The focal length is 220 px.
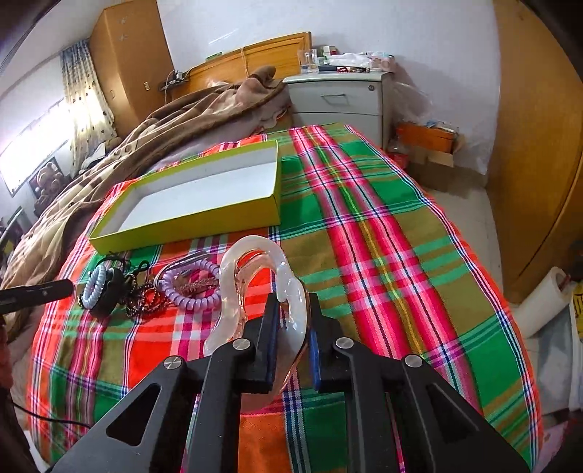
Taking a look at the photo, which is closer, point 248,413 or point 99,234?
point 248,413

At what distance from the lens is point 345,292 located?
0.15 metres

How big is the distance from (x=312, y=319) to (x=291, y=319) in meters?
0.01

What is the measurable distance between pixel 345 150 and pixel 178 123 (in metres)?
1.02

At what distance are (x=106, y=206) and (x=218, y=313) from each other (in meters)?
0.42

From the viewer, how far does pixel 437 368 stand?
10.0cm

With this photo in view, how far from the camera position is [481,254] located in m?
0.67

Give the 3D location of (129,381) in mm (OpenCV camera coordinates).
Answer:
(-127, 109, 118)

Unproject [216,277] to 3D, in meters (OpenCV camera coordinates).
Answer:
(-0.061, 0.027, 0.179)

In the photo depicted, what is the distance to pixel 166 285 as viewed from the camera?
5.97 inches

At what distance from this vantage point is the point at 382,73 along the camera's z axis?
627 millimetres

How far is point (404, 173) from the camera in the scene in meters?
0.24

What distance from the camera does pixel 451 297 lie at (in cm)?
13.0

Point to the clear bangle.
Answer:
(255, 277)

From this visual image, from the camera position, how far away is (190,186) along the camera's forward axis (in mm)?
312

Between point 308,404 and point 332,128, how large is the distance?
0.42 metres

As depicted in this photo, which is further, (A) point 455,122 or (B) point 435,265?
(A) point 455,122
